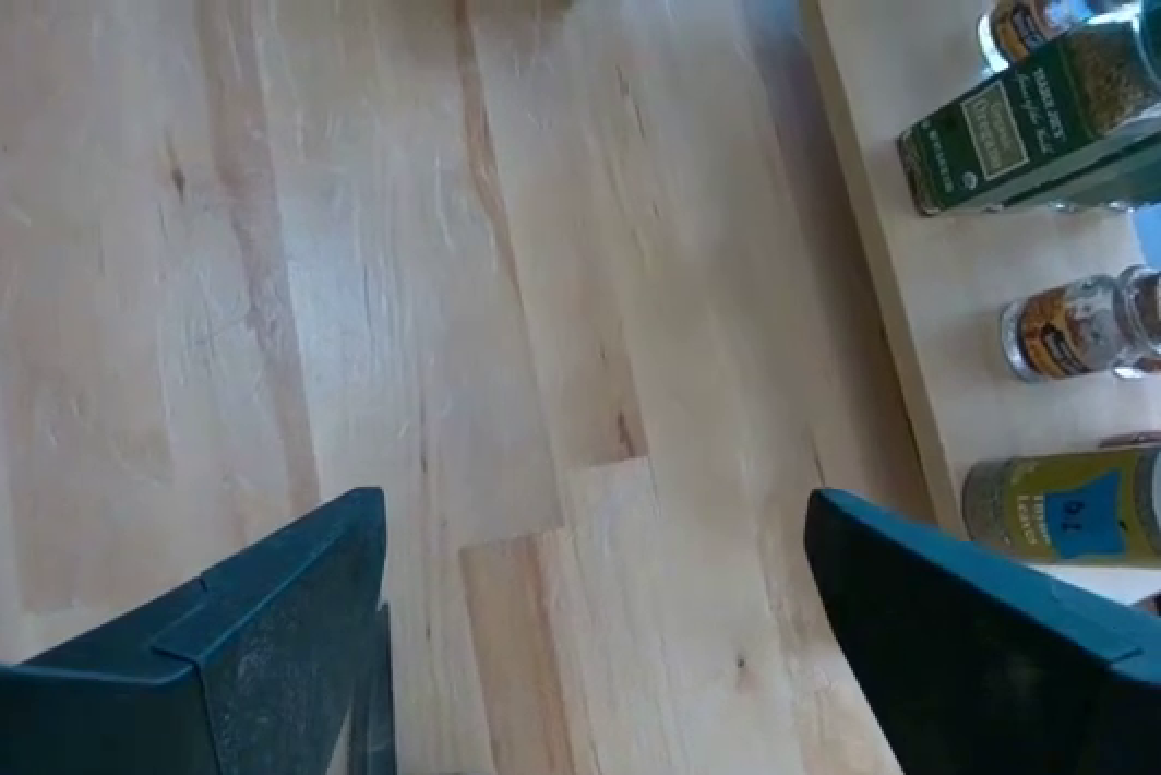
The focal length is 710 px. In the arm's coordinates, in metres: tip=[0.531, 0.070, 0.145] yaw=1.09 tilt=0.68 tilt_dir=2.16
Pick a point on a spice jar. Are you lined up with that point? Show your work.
Spice jar: at (1109, 319)
Spot straight below the gripper: (405, 535)
Error right in the image: about 0.269 m
Error up in the image: about 0.087 m
Image right, in the arm's axes = (cos(yaw), sin(yaw)) = (cos(1.09), sin(1.09)) = (0.462, 0.887)
Image up, in the arm's axes = (-sin(yaw), cos(yaw)) = (-0.887, 0.462)
Move = error right * image right + error up * image up = 0.269 * (0.462, 0.887) + 0.087 * (-0.887, 0.462) = (0.047, 0.279) m
New position = tip + move = (0.531, 0.070) + (0.047, 0.279) = (0.578, 0.349) m
Distance to move = sqrt(0.047^2 + 0.279^2) = 0.283 m
Lined up (within 0.02 m)? 0.283 >= 0.02, so no
